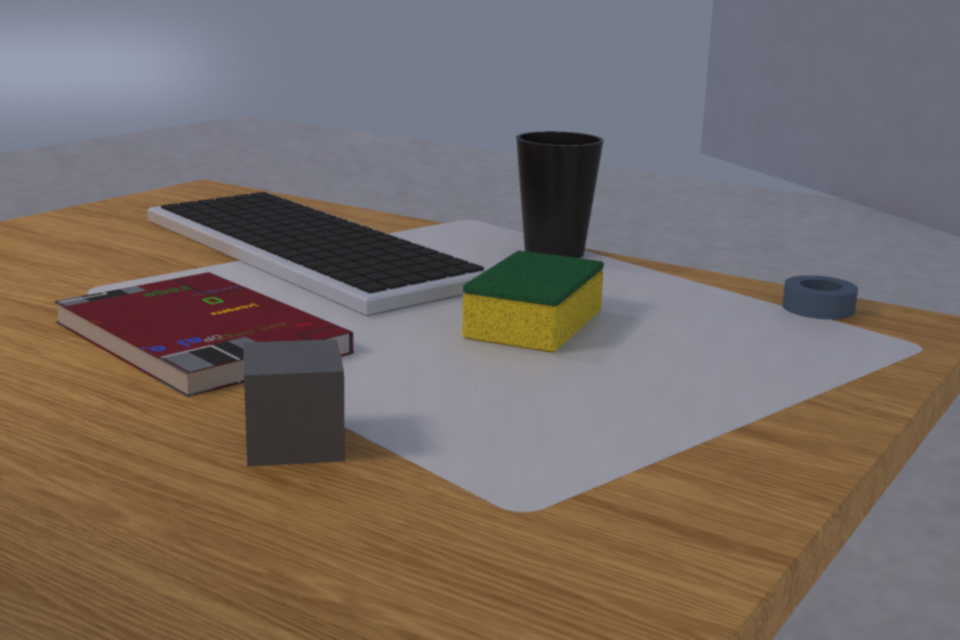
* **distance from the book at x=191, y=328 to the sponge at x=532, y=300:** 0.227 metres
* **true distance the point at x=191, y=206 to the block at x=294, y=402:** 0.551 metres
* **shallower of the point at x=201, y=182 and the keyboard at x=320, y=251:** the keyboard at x=320, y=251
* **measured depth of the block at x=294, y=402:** 0.624 metres
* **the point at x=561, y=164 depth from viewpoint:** 1.003 metres
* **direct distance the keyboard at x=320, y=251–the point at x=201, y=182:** 0.383 metres
